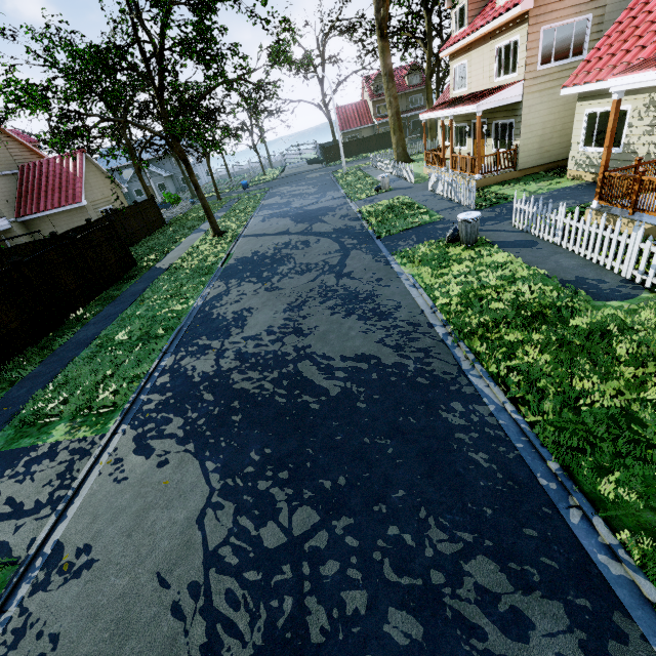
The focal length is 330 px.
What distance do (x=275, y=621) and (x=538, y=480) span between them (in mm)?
3363

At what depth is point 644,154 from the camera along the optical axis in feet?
34.2

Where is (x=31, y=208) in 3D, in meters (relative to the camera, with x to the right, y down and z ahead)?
(-21.85, -8.79, 24.16)

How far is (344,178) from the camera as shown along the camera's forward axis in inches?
1170

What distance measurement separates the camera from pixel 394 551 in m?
3.64

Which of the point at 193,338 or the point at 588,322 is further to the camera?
the point at 193,338

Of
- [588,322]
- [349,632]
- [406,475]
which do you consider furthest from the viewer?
[588,322]

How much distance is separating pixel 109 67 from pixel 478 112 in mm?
17044

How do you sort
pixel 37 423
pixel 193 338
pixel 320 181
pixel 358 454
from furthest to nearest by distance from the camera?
1. pixel 320 181
2. pixel 193 338
3. pixel 37 423
4. pixel 358 454

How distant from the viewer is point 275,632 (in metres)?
3.26

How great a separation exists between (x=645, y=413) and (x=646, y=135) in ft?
36.2

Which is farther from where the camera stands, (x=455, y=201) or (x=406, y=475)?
(x=455, y=201)

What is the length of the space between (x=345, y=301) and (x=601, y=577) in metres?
7.04

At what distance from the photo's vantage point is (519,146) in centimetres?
1502

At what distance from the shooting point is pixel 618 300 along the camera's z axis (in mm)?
6453

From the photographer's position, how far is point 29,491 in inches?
218

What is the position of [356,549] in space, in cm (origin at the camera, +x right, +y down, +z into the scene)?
(32, 253, 374)

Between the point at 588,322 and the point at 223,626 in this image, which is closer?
the point at 223,626

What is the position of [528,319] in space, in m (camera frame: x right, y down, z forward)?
(3.97, -0.17, 6.50)

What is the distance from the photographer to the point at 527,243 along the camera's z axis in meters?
9.46

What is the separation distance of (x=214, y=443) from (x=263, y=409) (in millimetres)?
995

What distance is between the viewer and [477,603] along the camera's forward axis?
123 inches

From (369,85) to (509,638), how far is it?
60416 mm
